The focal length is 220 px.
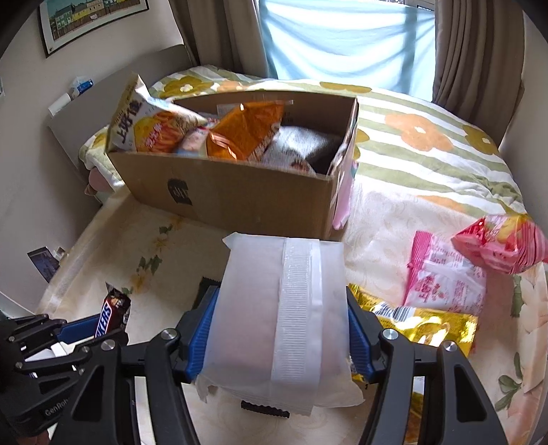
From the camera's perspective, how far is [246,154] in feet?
0.686

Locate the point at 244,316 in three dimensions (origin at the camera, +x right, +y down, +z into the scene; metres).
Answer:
(-0.013, 0.040, 0.087)

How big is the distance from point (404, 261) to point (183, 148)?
303 mm

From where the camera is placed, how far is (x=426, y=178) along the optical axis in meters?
0.520

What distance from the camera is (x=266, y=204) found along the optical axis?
0.598ft

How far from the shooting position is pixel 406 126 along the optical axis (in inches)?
26.69

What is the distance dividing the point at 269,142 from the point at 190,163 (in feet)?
0.285

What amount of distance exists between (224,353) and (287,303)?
0.034 metres

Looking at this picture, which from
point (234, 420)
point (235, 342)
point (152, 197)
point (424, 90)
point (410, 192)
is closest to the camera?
point (235, 342)

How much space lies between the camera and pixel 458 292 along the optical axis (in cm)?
13.9

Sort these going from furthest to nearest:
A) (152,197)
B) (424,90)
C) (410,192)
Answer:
(424,90) > (410,192) > (152,197)

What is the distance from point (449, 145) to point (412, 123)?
0.176 m

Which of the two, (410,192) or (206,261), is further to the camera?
(410,192)

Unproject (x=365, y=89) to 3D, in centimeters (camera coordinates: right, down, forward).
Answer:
(44.9, -67.3, 87.5)

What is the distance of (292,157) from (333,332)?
179 millimetres

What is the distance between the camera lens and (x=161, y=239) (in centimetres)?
26.1

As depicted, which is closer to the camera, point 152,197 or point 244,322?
point 244,322

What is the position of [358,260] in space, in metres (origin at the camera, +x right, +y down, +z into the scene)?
(0.086, 0.038, 0.210)

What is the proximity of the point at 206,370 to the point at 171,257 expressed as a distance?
0.634 feet

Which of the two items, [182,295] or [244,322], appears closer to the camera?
[244,322]

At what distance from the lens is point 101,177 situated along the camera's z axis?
2.175 feet

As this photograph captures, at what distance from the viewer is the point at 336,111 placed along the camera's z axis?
9.71 inches

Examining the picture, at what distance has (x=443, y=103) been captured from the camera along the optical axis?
808 millimetres
